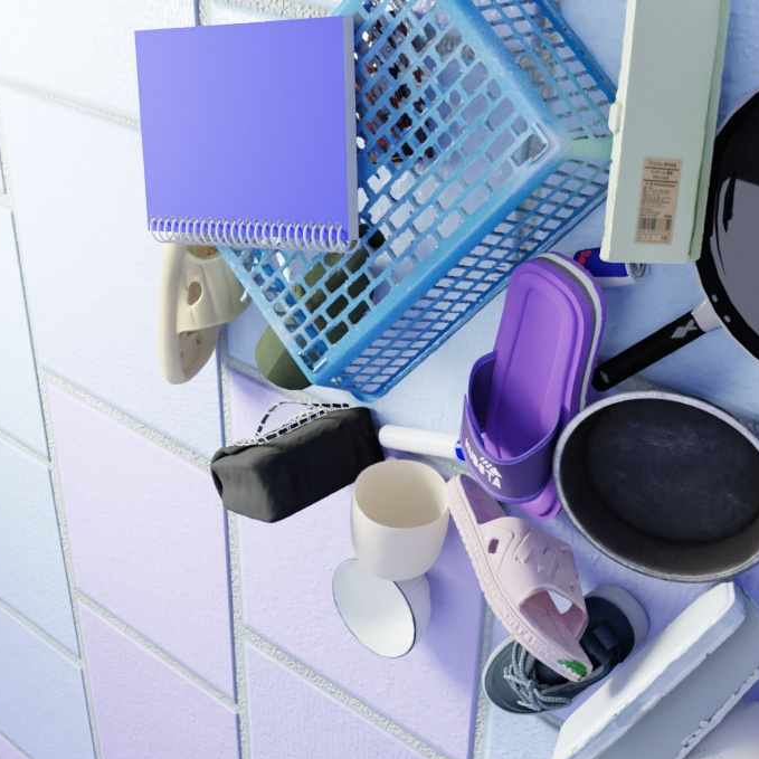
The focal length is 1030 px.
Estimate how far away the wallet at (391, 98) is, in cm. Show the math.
Edges: (384, 19), (389, 162)
True size parallel to the image plane ≈ 12.3 cm
Apparent size = sqrt((389 - 384)^2 + (162 - 19)^2) = 143 px
Depth = focal length * true size / apparent size = 1030 * 12.3 / 143 = 88.6 cm
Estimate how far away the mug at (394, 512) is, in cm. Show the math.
Edges: (399, 458), (399, 581)
True size parallel to the image plane ≈ 12.3 cm
Apparent size = 581 - 458 = 123 px
Depth = focal length * true size / apparent size = 1030 * 12.3 / 123 = 103.0 cm
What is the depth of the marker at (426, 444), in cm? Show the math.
Edges: (378, 436), (464, 450)
True size parallel to the image plane ≈ 8.5 cm
Apparent size = sqrt((464 - 378)^2 + (450 - 436)^2) = 87 px
Depth = focal length * true size / apparent size = 1030 * 8.5 / 87 = 100.6 cm
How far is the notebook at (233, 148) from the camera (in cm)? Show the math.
Edges: (246, 23), (246, 247)
True size parallel to the image plane ≈ 17.7 cm
Apparent size = 247 - 23 = 224 px
Depth = focal length * true size / apparent size = 1030 * 17.7 / 224 = 81.4 cm
